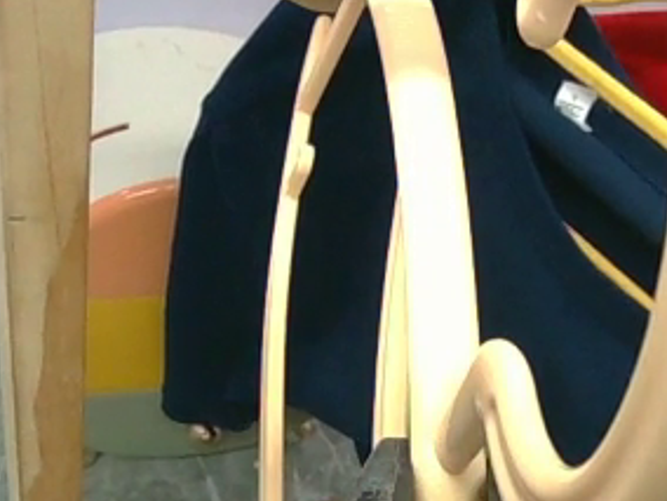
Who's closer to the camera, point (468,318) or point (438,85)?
point (468,318)
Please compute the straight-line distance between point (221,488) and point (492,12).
0.437 m
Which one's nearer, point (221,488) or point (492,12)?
point (492,12)
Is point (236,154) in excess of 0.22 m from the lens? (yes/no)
yes
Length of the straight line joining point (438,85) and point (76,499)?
0.175 m
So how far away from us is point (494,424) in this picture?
0.100 m
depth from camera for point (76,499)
0.278 m
